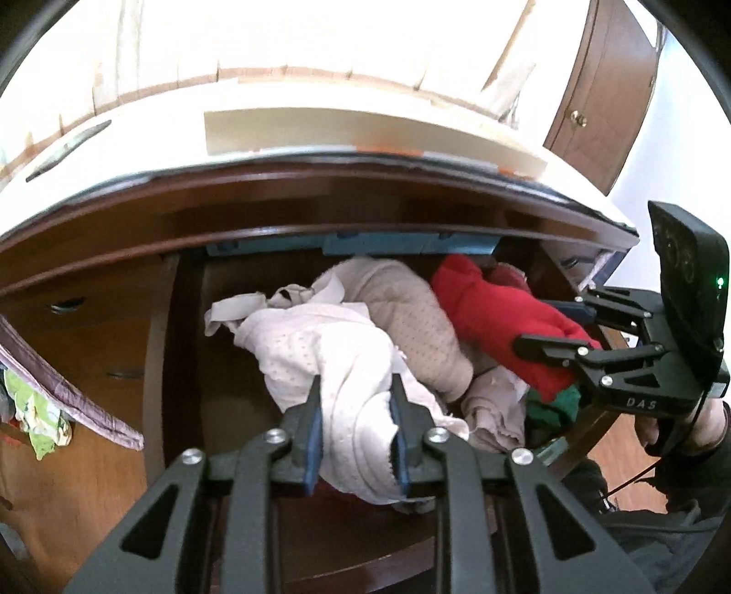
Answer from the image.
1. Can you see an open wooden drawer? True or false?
true
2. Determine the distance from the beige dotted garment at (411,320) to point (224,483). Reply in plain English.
The direct distance between the beige dotted garment at (411,320) and point (224,483) works out to 15.8 cm.
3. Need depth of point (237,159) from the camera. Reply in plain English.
The camera is separated from point (237,159) by 11.8 cm.
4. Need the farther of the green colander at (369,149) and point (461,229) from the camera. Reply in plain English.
The camera can't see the green colander from here.
